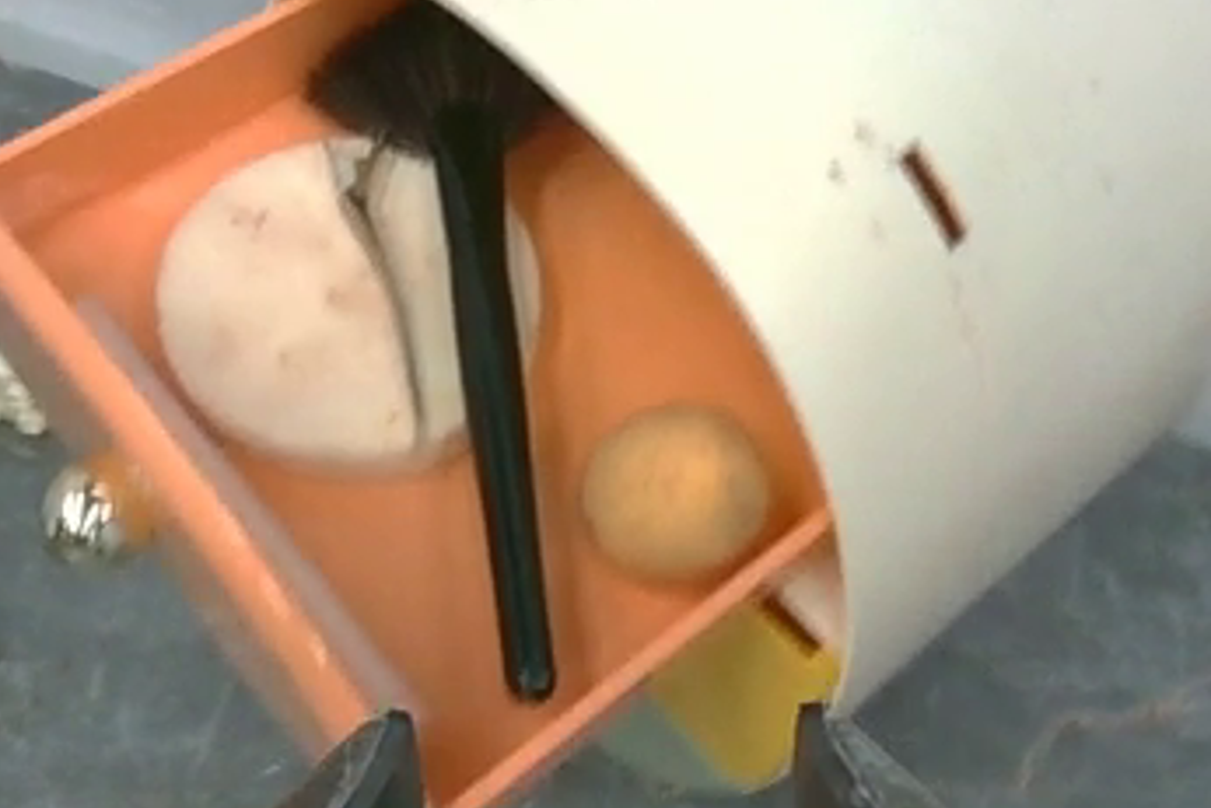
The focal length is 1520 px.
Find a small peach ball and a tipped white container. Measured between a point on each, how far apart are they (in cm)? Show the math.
Small peach ball: pixel (680, 487), depth ≈ 31.0 cm
Tipped white container: pixel (897, 120), depth ≈ 31.8 cm
Offset across the image ≈ 9.0 cm
Depth offset = 31.8 - 31.0 = 0.8 cm
Total distance = √(offset across the image² + depth offset²) = √(9.0² + 0.8²) = 9.0 cm
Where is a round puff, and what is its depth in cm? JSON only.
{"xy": [285, 313], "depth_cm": 34.4}
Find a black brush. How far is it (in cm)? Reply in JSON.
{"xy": [488, 383], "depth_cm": 32.7}
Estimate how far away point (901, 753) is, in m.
0.522
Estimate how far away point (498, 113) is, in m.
0.361
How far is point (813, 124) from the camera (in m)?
0.310
